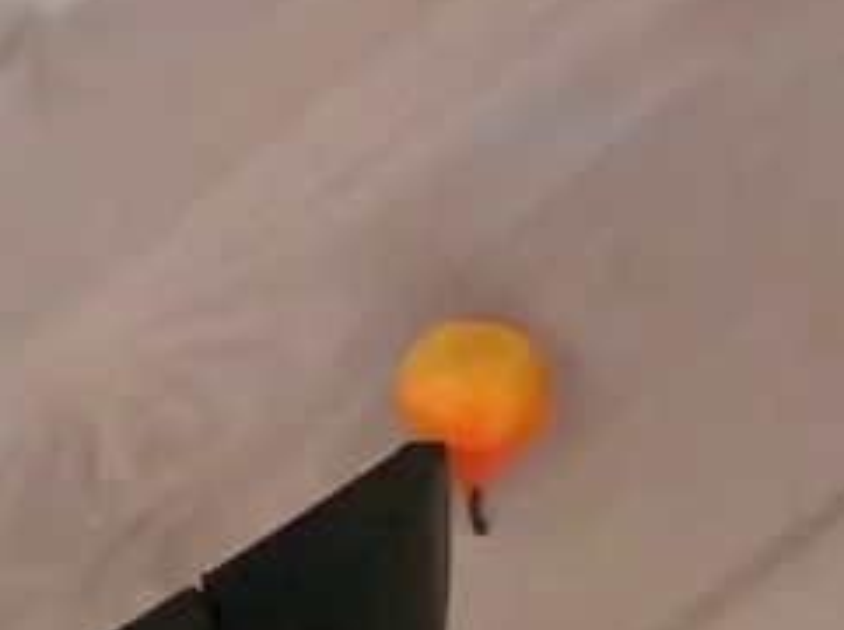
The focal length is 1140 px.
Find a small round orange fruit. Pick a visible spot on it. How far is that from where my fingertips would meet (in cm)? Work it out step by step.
Where the fingertips would meet: pixel (698, 478), depth ≈ 11.0 cm
Small round orange fruit: pixel (471, 383), depth ≈ 22.5 cm
Forward = object depth - fingertip depth = 22.5 - 11.0 = 11.5 cm
Right of the fingertips ≈ -3.4 cm
Down from the fingertips ≈ 0.1 cm
Total distance = √(forward² + right² + down²) = √(11.5² + (-3.4)² + 0.1²) = 12.0 cm
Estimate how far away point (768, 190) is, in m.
0.25
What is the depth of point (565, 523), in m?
0.26
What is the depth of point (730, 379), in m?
0.25
